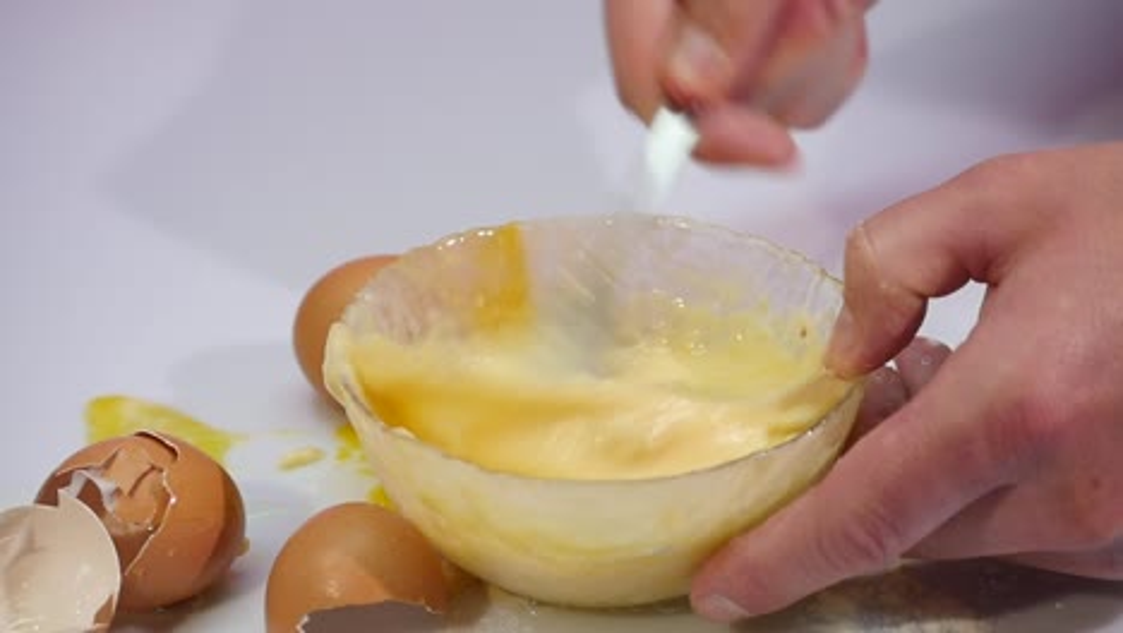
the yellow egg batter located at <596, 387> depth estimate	62 centimeters
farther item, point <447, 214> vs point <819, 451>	Point <447, 214>
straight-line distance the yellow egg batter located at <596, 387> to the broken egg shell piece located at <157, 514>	12 centimeters
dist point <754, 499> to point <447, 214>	26 centimeters
